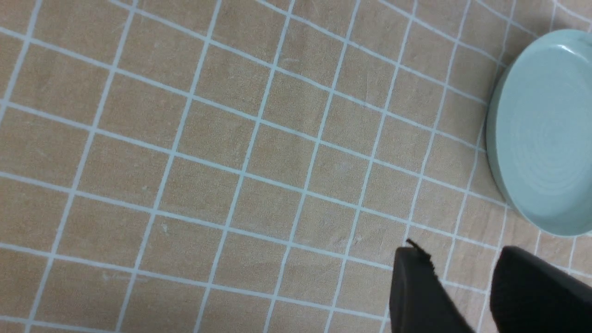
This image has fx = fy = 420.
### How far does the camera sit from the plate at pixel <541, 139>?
15.7 inches

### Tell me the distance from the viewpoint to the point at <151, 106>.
10.3 inches

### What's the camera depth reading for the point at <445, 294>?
3.6 inches

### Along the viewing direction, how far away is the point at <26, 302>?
9.4 inches

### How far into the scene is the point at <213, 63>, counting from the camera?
10.9 inches

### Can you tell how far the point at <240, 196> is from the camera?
11.3 inches

